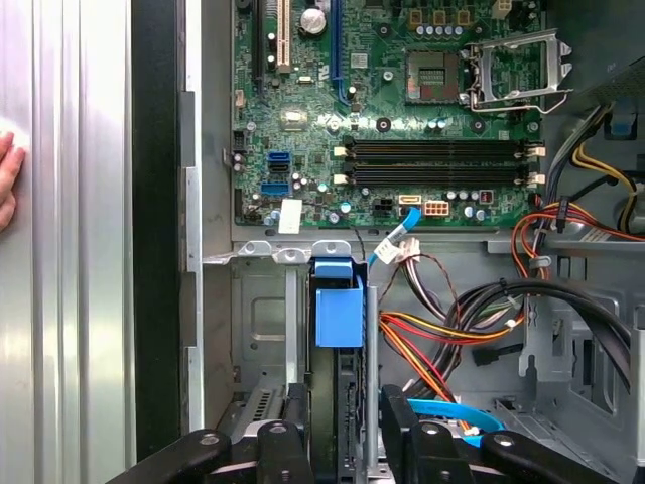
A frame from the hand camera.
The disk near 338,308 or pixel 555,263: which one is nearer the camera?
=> disk near 338,308
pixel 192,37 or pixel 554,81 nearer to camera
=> pixel 192,37
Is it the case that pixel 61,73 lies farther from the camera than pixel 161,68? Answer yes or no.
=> Yes.
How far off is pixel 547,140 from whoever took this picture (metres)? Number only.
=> 0.323
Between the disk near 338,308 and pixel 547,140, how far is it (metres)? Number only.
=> 0.255
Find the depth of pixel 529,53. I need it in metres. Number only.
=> 0.310
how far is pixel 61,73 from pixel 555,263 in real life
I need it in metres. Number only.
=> 0.426
